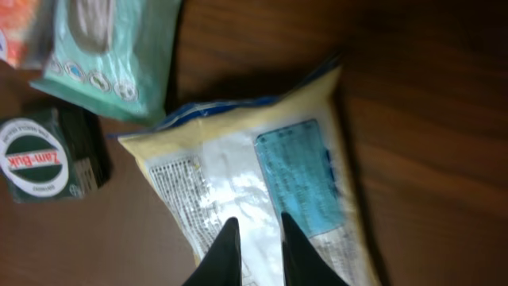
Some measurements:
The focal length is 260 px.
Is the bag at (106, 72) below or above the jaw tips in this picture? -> In the picture, the bag at (106, 72) is above the jaw tips.
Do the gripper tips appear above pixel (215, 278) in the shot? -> Yes.
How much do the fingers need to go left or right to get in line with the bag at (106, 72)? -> Looks like 7.8cm to the left.
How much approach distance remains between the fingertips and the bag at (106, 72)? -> The bag at (106, 72): 6.8cm.
